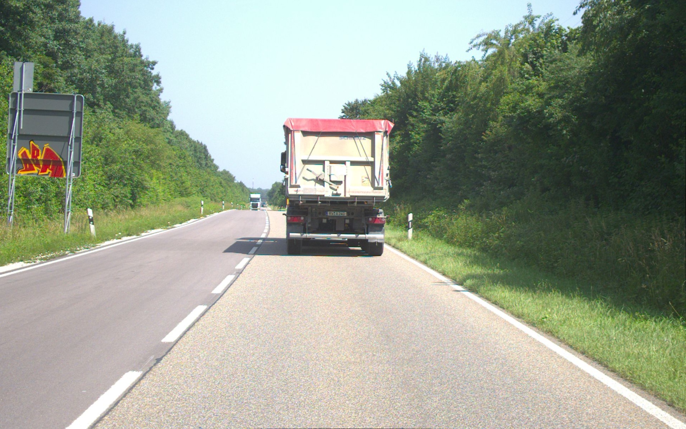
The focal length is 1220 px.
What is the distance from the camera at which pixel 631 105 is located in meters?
28.3

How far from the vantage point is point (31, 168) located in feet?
123

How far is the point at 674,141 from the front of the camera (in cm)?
2694

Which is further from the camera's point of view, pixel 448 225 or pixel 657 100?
pixel 448 225

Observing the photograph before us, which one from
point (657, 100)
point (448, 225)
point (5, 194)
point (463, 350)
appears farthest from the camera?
point (448, 225)

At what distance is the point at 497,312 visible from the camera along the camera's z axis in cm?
1625

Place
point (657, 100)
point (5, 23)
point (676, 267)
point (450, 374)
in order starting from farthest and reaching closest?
point (5, 23), point (657, 100), point (676, 267), point (450, 374)

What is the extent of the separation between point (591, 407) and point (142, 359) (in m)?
4.31

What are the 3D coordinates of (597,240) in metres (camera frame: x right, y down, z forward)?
(4.99, 0.58, 23.80)

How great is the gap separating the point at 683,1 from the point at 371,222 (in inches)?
466

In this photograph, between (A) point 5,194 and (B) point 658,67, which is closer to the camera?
(B) point 658,67

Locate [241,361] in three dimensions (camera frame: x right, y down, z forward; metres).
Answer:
(-0.90, 1.37, 11.15)

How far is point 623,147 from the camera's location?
30075 mm

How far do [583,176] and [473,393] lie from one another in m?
25.8

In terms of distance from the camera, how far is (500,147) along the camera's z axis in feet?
155

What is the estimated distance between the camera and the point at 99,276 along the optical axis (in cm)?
2129

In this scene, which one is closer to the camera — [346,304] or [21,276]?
[346,304]

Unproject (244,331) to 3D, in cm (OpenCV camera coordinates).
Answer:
(-107, 134, 1365)

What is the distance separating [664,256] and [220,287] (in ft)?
22.7

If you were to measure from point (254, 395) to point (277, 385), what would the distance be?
24.3 inches

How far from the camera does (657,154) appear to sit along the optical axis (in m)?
27.2

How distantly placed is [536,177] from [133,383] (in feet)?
108

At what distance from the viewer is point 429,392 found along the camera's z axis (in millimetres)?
9677
